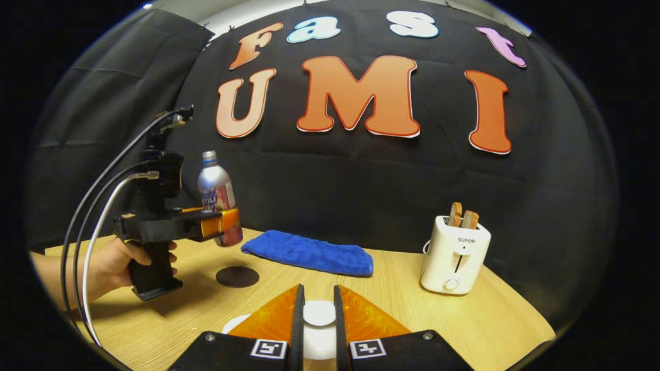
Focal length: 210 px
Query: Find a blue cloth and give the pixel. Answer "unknown" if you can't see it.
Result: 310,253
Query: Of the white toaster and the spot at pixel 312,118, which one is farther from the camera? Answer "unknown" if you can't see it.
Result: the spot at pixel 312,118
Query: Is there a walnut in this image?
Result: no
